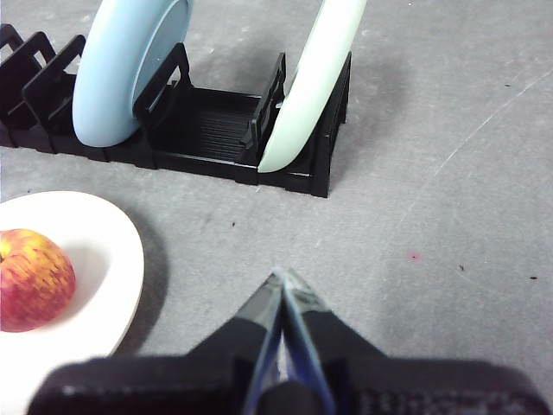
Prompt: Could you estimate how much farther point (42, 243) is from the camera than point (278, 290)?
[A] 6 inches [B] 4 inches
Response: A

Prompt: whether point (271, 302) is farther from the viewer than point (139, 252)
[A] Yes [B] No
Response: B

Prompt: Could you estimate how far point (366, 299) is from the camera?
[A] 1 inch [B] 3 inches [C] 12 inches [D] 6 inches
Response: C

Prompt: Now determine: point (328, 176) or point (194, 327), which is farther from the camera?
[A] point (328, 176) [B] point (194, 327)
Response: A

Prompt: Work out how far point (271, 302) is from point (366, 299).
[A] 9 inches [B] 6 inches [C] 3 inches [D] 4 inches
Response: A

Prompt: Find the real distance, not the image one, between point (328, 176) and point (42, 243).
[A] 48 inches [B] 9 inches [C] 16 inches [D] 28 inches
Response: B

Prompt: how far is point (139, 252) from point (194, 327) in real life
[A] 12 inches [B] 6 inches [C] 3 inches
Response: C

